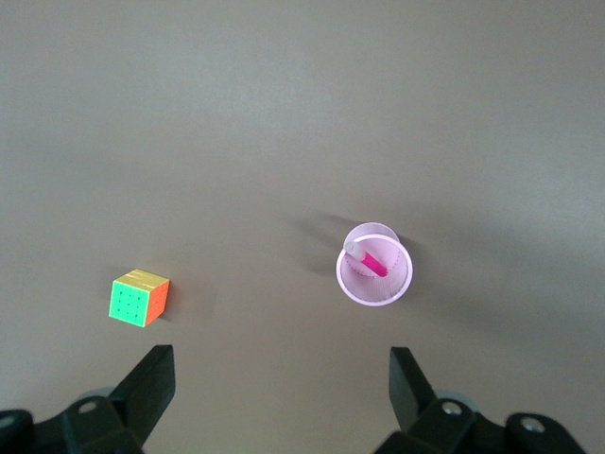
What about the pink cup located at (x=374, y=266), within 0.2 meters of the jaw tips? Answer in JSON.
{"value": false}
